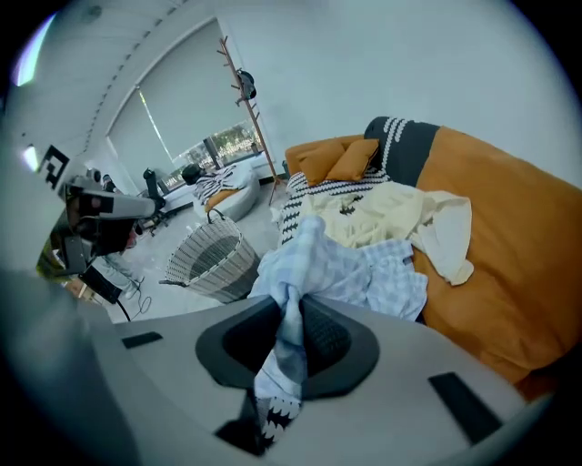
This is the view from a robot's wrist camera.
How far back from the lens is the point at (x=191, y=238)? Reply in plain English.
From where the picture was taken, the point at (x=191, y=238) is about 64.4 cm away.

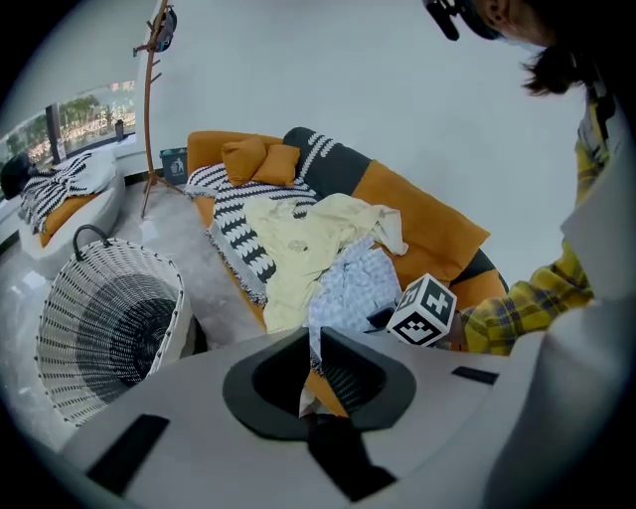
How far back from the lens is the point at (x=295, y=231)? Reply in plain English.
From where the picture was taken, the point at (x=295, y=231) is about 42.2 cm away.

